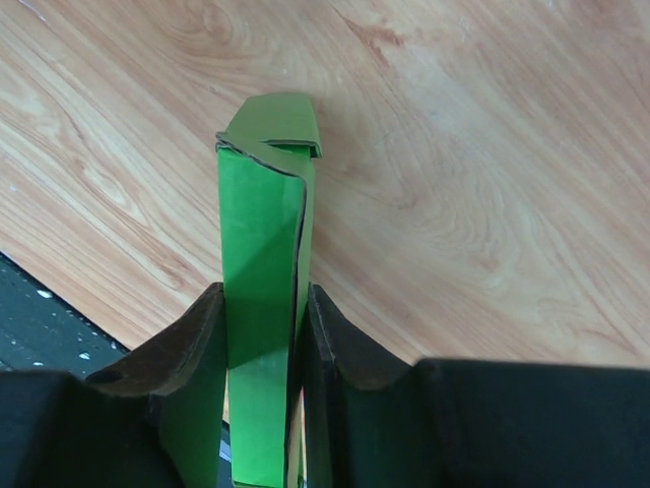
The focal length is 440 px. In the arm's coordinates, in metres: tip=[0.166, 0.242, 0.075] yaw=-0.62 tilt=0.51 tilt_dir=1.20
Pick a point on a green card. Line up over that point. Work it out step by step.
Green card: at (268, 144)
Going straight down, the gripper lands at: (245, 294)
Error right in the image ≈ 0.011 m
Error up in the image ≈ 0.053 m
Image right, in the arm's axes = (cos(yaw), sin(yaw)) = (cos(-0.62), sin(-0.62)) = (0.814, -0.581)
Image up, in the arm's axes = (-sin(yaw), cos(yaw)) = (0.581, 0.814)
Move = error right × image right + error up × image up = 0.011 × (0.814, -0.581) + 0.053 × (0.581, 0.814) = (0.040, 0.037) m
New position = tip + move = (0.166, 0.242) + (0.040, 0.037) = (0.206, 0.279) m
Length of the move = √(0.040² + 0.037²) = 0.054 m
Lined up before moving (within 0.02 m)? 0.054 ≥ 0.02, so no
